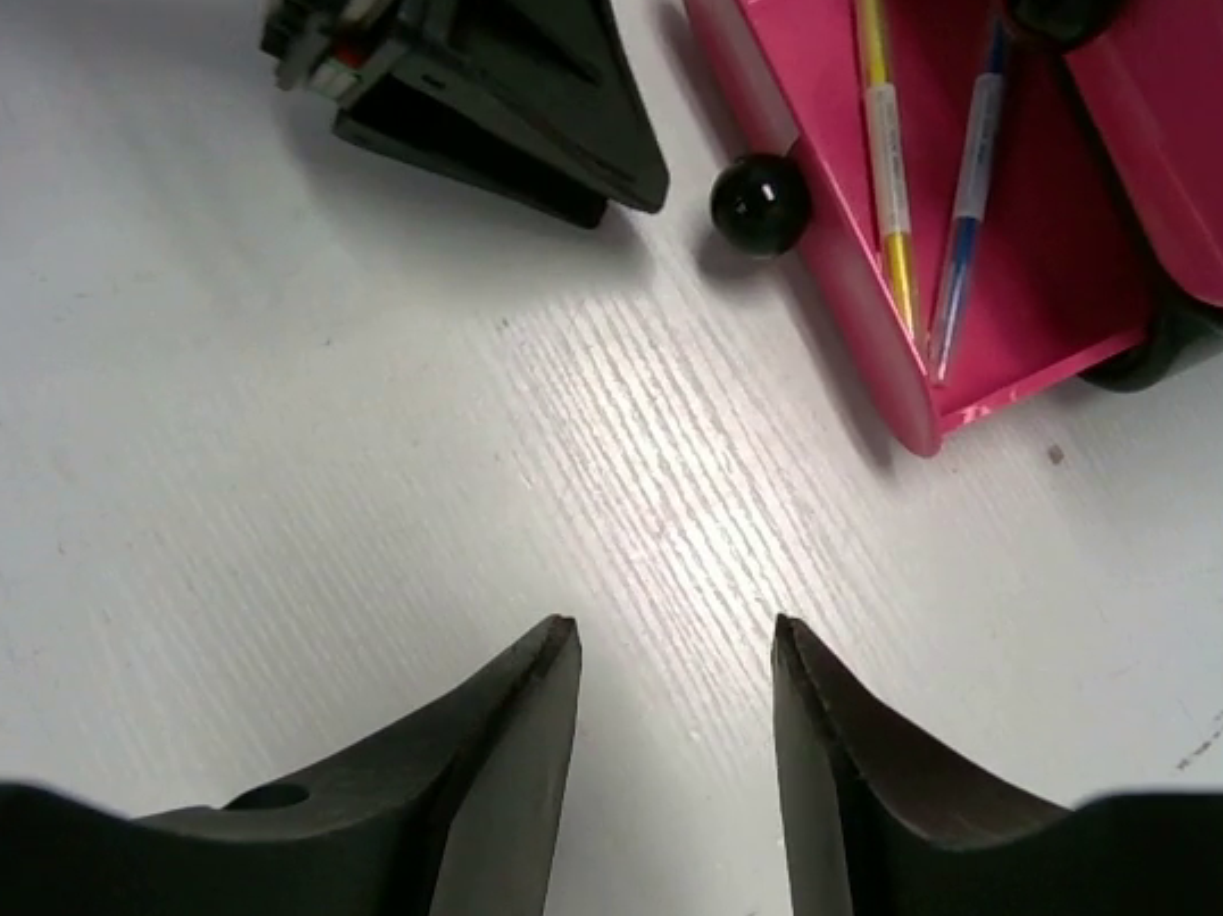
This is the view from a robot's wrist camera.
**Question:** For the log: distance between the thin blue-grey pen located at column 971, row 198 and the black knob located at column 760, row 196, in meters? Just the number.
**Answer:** 0.075

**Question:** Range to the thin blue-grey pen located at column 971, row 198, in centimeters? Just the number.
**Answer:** 27.9

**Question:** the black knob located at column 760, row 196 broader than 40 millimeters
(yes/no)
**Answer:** no

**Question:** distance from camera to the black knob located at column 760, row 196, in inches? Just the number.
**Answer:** 9.8

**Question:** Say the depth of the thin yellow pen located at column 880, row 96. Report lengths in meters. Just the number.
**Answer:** 0.279

